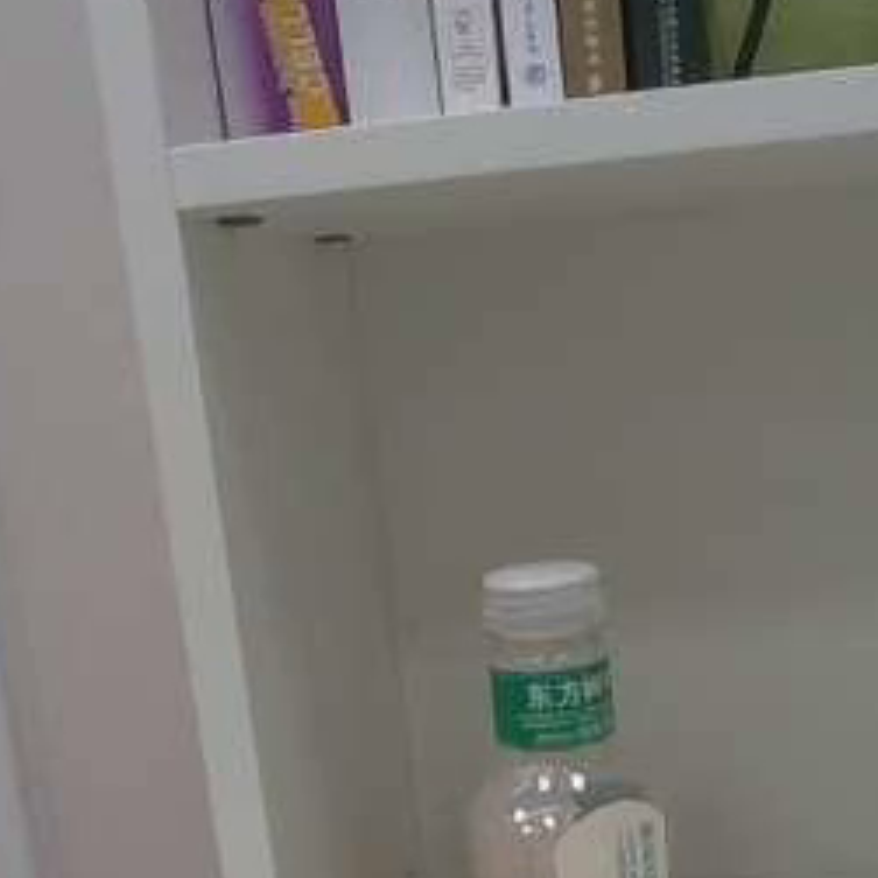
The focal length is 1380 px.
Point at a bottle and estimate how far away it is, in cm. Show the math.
Location: (568, 844)
Endpoints: (469, 825), (658, 812)
Size in pixels = sqrt((658 - 469)^2 + (825 - 812)^2) = 189 px
Actual size: about 6.4 cm
Depth = focal length * actual size / size in pixels = 1380 * 6.4 / 189 = 46.7 cm
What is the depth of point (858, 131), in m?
0.38
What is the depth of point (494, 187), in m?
0.43
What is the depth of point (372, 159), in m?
0.40
